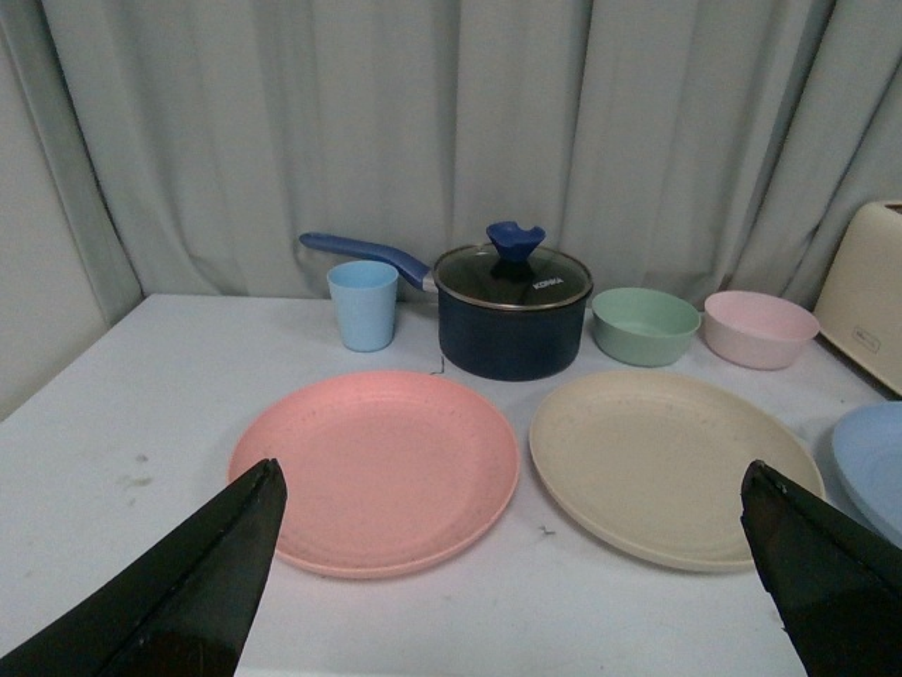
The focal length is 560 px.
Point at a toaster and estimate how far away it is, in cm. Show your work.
Position in the image: (860, 302)
Endpoints: (857, 210), (857, 363)
Size in pixels = 363 - 210 = 153 px
True size ~ 16.7 cm
Distance from the camera = focal length * true size / size in pixels = 560 * 16.7 / 153 = 61.1 cm
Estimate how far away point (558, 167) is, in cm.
60.9
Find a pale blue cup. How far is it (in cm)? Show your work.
Position in the image: (361, 285)
Endpoints: (362, 261), (362, 351)
Size in pixels = 351 - 261 = 90 px
True size ~ 10.2 cm
Distance from the camera = focal length * true size / size in pixels = 560 * 10.2 / 90 = 63.5 cm
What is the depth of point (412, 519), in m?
0.41
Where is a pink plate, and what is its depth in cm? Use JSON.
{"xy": [399, 461], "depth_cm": 46.9}
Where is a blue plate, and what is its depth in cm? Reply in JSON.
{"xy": [868, 430], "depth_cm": 49.9}
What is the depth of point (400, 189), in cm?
63.0
